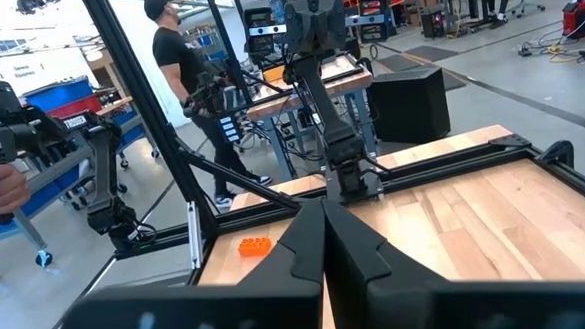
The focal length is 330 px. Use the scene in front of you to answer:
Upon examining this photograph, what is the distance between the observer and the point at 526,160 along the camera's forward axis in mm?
655

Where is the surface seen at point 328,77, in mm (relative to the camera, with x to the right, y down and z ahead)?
(224, -539, 1997)

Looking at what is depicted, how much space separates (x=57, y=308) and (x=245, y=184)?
7.636 ft

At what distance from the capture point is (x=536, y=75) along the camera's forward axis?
319.1 centimetres

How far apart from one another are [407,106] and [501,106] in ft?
3.27

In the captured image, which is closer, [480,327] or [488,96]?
[480,327]

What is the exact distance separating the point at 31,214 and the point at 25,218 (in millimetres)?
109

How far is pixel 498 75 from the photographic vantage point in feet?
11.58

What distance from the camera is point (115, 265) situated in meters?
2.53

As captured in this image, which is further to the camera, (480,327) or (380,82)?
(380,82)

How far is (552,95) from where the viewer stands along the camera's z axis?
106.39 inches

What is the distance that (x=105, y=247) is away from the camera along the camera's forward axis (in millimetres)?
2844

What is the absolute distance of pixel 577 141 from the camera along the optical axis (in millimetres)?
2049

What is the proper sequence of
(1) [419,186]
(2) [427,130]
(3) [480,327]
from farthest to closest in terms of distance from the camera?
(2) [427,130]
(1) [419,186]
(3) [480,327]

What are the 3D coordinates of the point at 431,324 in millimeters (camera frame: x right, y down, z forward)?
(17, 20, 40)

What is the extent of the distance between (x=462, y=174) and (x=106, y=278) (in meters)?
2.59

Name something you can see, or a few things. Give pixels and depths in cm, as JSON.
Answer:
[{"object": "orange-red block", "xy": [254, 246], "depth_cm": 69.2}]

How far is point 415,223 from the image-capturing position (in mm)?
604
